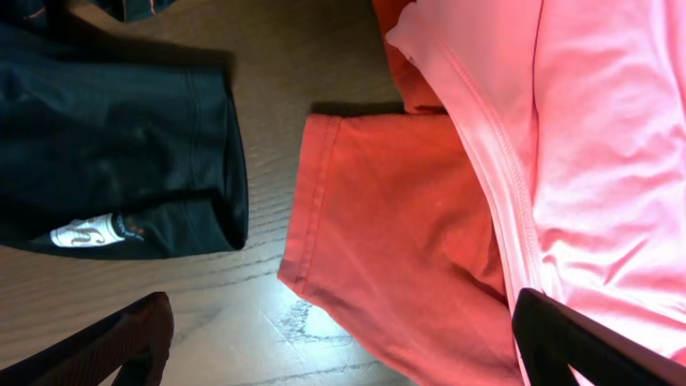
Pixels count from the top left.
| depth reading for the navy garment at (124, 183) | 21.5 cm |
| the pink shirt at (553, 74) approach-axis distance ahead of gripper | 12.7 cm |
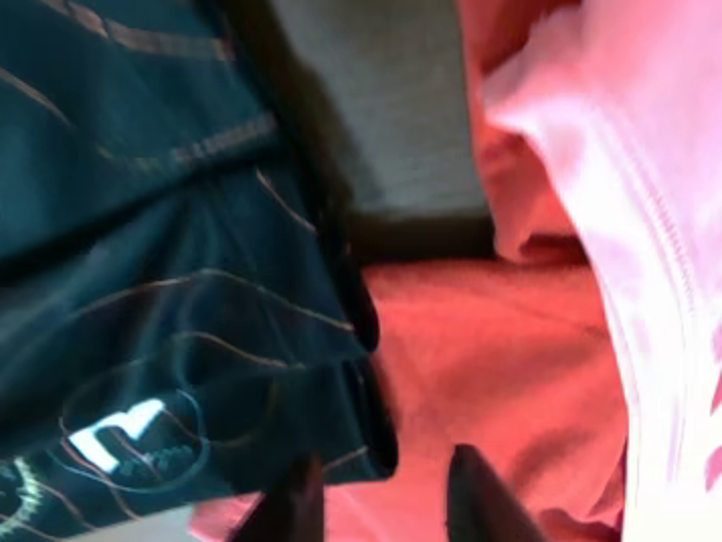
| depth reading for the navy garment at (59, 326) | 15.9 cm |
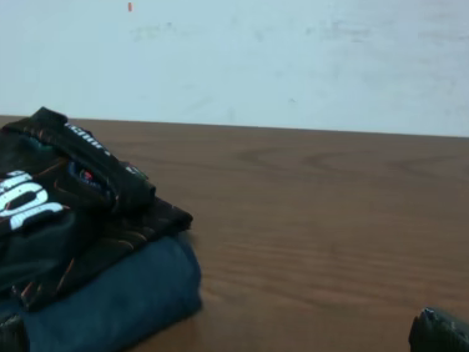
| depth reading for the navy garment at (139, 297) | 27.0 cm |
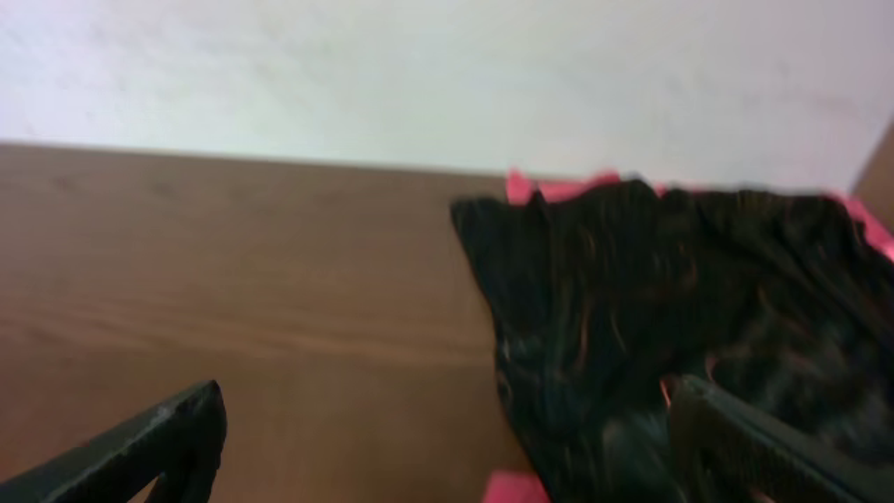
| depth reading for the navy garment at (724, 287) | 39.4 cm |
